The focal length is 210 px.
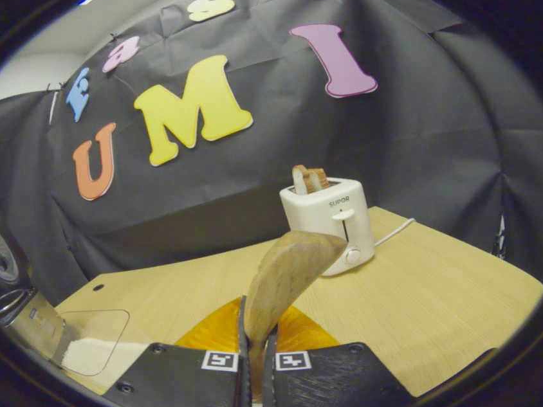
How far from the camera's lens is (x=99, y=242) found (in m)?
0.695

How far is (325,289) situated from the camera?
0.302 metres

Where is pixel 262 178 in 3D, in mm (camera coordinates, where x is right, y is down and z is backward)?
(-24, -77, -563)

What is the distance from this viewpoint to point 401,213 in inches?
21.40

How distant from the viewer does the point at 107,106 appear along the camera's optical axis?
581 mm

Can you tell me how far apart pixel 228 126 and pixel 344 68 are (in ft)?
1.250

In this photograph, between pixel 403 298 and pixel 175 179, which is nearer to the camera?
pixel 403 298

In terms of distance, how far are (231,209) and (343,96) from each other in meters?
0.476

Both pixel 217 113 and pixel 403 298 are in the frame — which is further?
pixel 217 113

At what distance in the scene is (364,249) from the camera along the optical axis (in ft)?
1.086

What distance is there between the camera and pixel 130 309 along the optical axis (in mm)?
355

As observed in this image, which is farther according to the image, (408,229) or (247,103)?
(247,103)

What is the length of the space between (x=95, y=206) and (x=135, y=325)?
0.654 meters

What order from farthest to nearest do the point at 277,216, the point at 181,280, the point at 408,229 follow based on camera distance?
the point at 277,216 → the point at 181,280 → the point at 408,229

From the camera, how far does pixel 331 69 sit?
1.496 feet

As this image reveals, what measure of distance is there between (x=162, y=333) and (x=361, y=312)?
320 mm

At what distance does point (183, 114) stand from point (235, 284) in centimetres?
54.8

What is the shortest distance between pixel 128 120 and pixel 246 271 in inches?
27.58

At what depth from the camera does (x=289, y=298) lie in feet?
0.285

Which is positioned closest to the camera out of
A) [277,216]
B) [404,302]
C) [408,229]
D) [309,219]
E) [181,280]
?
[404,302]

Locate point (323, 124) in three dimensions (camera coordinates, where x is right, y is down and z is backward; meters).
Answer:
(0.139, -0.235, -0.510)

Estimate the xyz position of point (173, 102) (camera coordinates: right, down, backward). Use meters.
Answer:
(-0.294, -0.366, -0.542)

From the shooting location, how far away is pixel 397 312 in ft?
0.654
